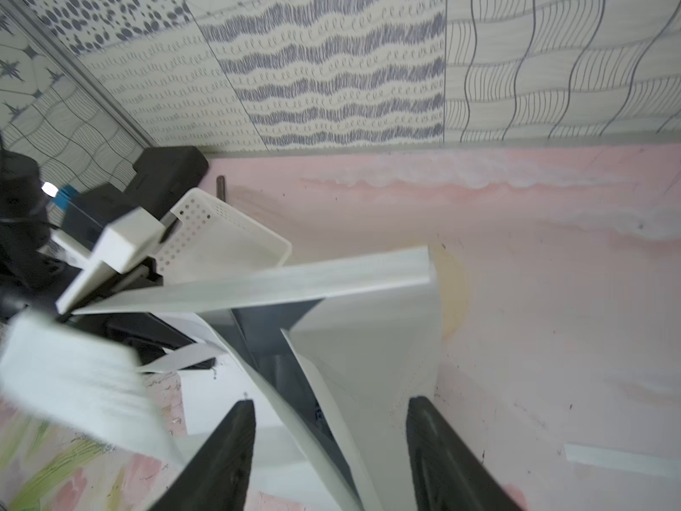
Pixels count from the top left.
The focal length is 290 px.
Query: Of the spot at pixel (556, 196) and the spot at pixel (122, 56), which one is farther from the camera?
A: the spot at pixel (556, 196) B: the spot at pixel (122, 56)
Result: B
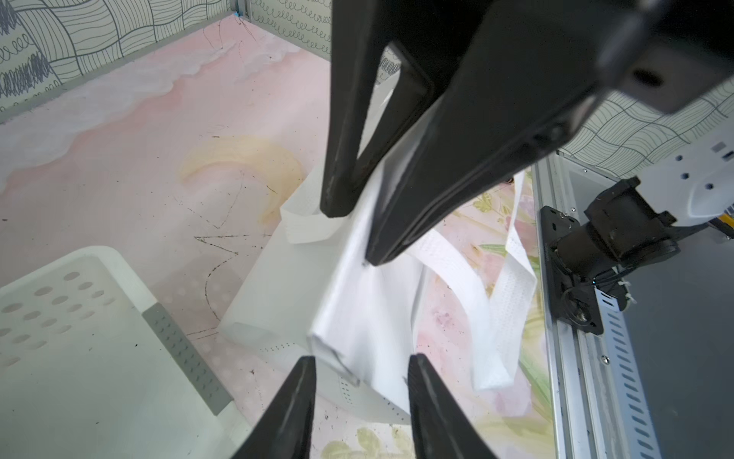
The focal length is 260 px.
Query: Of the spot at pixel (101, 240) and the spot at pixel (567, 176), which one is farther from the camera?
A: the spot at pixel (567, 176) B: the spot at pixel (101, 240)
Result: A
